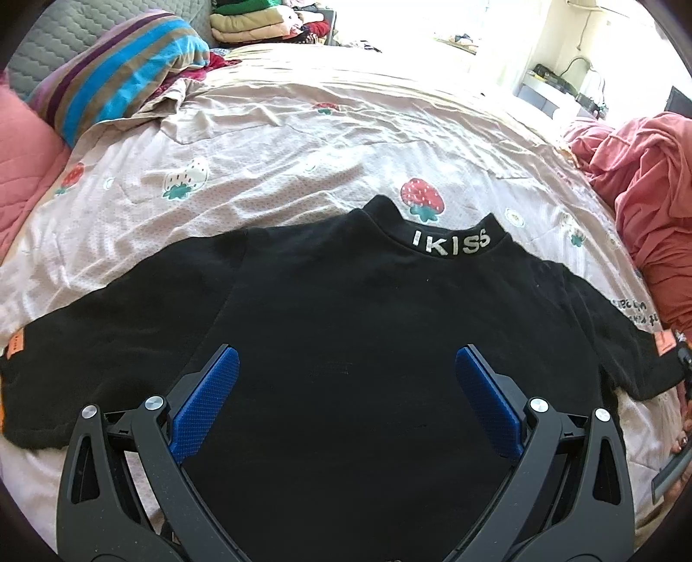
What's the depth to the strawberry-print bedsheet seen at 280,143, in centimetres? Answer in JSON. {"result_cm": 32.0}
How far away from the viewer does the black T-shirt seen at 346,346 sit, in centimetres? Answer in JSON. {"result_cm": 17.3}
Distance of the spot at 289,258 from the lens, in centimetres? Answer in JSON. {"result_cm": 20.4}
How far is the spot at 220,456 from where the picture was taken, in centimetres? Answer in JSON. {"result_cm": 11.0}
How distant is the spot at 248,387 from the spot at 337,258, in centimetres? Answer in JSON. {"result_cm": 11.9}
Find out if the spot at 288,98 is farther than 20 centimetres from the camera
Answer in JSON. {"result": true}
